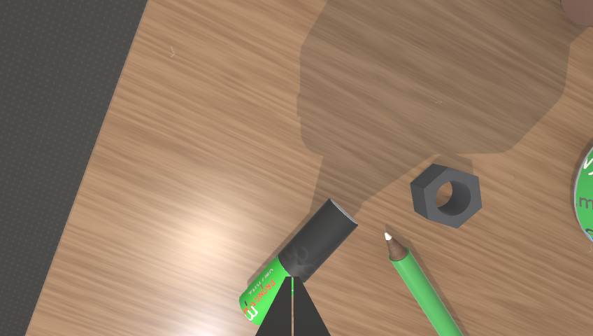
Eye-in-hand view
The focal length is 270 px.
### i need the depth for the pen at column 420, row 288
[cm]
13.0 centimetres

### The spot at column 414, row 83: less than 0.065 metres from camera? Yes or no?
No

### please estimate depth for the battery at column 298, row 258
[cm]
11.8 centimetres

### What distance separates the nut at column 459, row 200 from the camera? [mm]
129 millimetres

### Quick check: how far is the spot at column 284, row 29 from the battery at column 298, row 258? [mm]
104 millimetres

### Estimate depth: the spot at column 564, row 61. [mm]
129 millimetres

